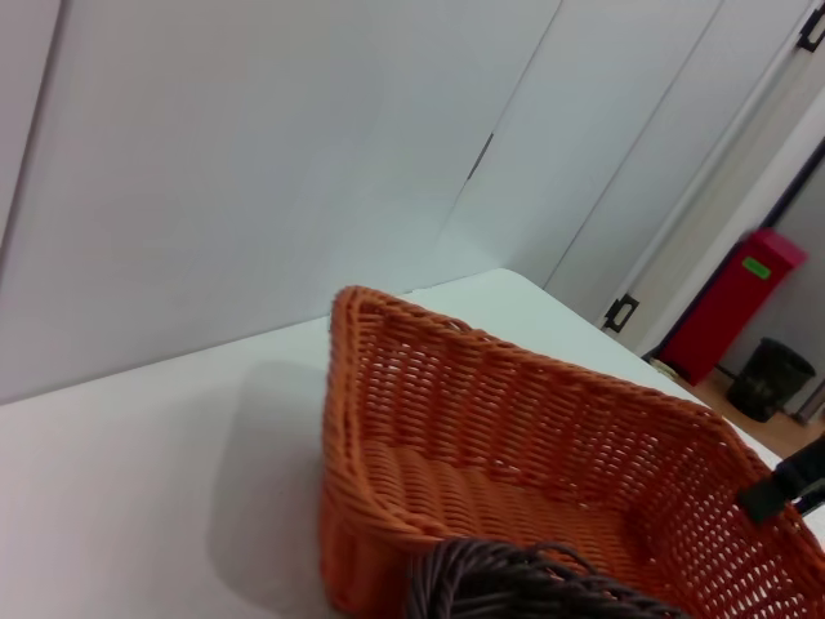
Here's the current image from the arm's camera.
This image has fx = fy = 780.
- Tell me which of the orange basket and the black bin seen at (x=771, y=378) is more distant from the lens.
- the black bin
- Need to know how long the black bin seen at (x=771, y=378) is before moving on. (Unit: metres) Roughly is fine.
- approx. 0.3 meters
